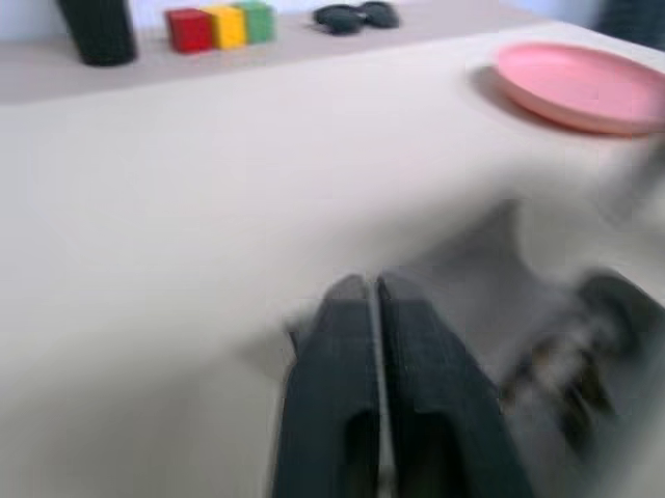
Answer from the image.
(1) The spot at pixel <555, 49> is how far from the spot at pixel <425, 328>?
1: 1060 mm
2: 541 mm
Solution: 2
(2) Seen from the camera, which is farther off, the spot at pixel <126, 34> or the spot at pixel <425, 328>?
1: the spot at pixel <126, 34>
2: the spot at pixel <425, 328>
Solution: 1
(3) how far away is the spot at pixel <555, 49> from the camera in this shot
1: 480 mm
2: 285 mm
3: 809 mm
Solution: 1
(4) From where the camera stands, is the spot at pixel <326, 339> or the spot at pixel <124, 52> closer?
1: the spot at pixel <124, 52>
2: the spot at pixel <326, 339>
Solution: 2
(5) how far away is the spot at pixel <206, 49> from the camera in this shot
1: 482 mm
2: 153 mm
3: 271 mm
4: 857 mm
Solution: 1
(6) depth of the spot at pixel <336, 370>
1: 29 mm
2: 63 mm
3: 137 mm
4: 296 mm
Solution: 2
